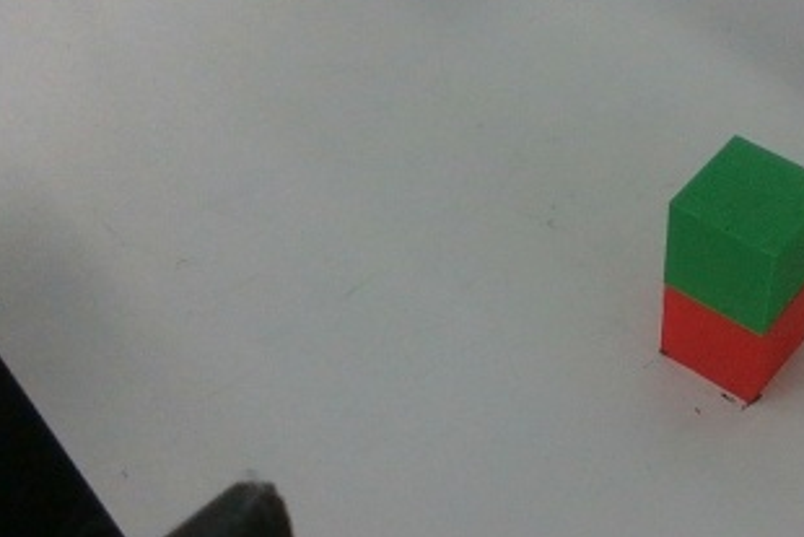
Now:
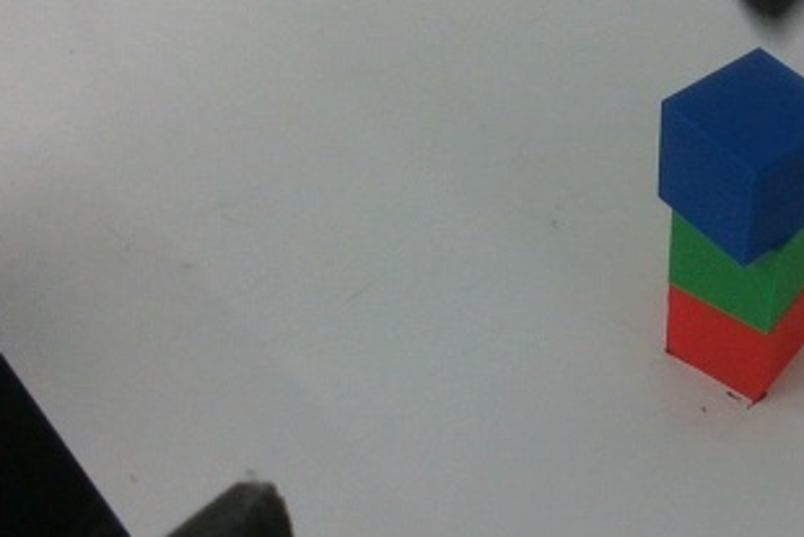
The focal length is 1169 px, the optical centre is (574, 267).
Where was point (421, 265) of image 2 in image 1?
[417, 264]
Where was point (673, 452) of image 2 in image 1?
[667, 453]
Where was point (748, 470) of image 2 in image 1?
[742, 472]
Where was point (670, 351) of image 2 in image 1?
[665, 352]
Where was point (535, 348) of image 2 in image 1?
[530, 348]
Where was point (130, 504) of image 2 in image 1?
[121, 500]
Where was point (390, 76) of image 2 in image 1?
[387, 74]
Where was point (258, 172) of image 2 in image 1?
[254, 169]
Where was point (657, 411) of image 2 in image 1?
[651, 412]
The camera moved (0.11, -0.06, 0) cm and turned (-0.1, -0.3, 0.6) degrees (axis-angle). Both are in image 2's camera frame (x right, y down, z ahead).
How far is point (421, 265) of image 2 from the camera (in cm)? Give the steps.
In image 1: (417, 264)
Lens distortion: small
With the camera's turn undone = (417, 264) rotated by (0.1, 0.3, -0.6) degrees = (423, 264)
Shift in x = 423 - 421 = 2 px, too small to triangulate
Estimated depth ≈ 57.3 cm
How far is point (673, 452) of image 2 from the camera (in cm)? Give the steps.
In image 1: (667, 453)
Lens distortion: small
With the camera's turn undone = (667, 453) rotated by (0.1, 0.3, -0.6) degrees = (675, 450)
Shift in x = 675 - 673 = 2 px, too small to triangulate
Estimated depth ≈ 50.4 cm
